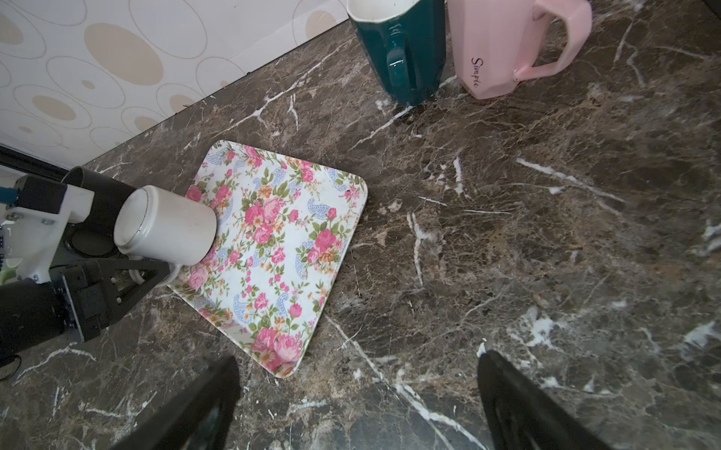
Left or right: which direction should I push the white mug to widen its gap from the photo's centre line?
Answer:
left
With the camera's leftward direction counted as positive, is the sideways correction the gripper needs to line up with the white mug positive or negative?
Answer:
positive
